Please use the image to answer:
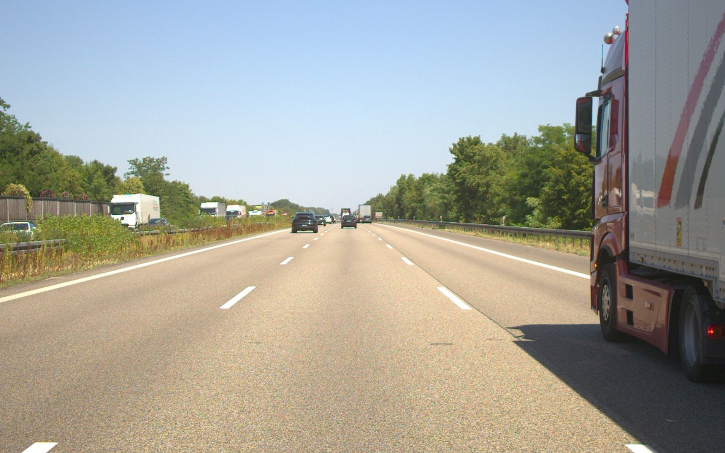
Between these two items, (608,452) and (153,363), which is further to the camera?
(153,363)

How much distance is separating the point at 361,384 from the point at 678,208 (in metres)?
3.39

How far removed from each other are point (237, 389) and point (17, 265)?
19947 millimetres

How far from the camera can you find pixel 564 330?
16272 mm

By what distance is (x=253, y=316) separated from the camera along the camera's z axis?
59.1 ft

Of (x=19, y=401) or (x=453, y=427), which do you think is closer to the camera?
(x=453, y=427)

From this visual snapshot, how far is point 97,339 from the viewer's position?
48.6 ft

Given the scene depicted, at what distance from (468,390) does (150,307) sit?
942cm

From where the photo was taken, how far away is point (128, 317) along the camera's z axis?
17.7m

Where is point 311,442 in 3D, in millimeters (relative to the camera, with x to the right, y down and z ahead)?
(-331, 1385, 8387)

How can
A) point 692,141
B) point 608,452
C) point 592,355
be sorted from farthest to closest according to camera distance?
point 592,355 > point 692,141 > point 608,452

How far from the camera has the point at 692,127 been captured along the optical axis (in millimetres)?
11478

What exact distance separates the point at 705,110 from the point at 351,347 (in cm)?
487

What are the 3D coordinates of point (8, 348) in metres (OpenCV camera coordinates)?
(-3.75, 1.29, 13.83)

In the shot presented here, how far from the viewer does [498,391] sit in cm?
1076

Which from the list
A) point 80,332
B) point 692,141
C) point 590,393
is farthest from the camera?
point 80,332

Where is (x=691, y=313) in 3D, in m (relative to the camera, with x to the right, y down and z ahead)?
(2.96, 0.78, 11.72)

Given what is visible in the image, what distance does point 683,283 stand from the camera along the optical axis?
12.7 metres

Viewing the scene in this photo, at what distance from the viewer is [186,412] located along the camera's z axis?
9.64 metres

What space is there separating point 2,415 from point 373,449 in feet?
9.57

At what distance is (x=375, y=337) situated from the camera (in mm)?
15242

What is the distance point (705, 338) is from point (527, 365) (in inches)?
76.8

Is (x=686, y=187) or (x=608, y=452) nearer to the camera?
(x=608, y=452)
